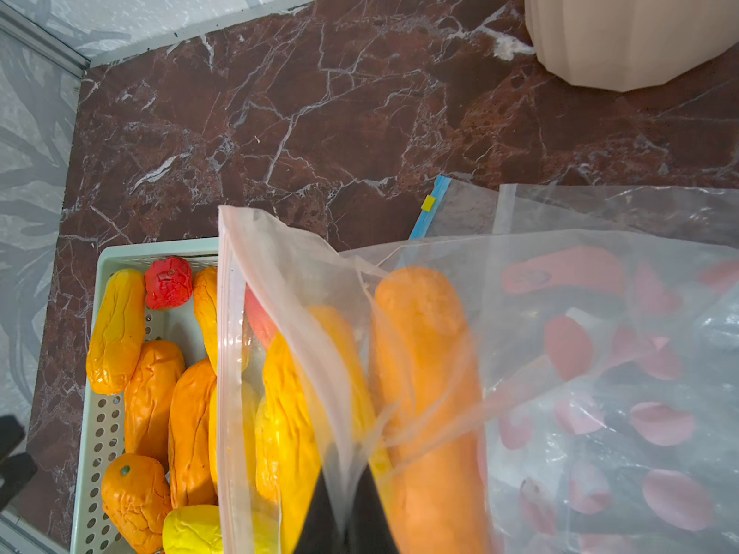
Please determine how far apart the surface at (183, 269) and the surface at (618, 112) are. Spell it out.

Four hundred fifteen millimetres.

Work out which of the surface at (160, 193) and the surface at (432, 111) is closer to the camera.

The surface at (432, 111).

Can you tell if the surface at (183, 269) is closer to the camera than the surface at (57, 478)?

Yes.

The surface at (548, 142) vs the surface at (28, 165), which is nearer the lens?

The surface at (548, 142).

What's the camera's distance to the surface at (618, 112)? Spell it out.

Two hundred seventy-four millimetres.

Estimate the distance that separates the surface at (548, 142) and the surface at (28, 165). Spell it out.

Seven hundred sixty-nine millimetres.

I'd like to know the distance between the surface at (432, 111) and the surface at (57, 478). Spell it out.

Seven hundred millimetres.

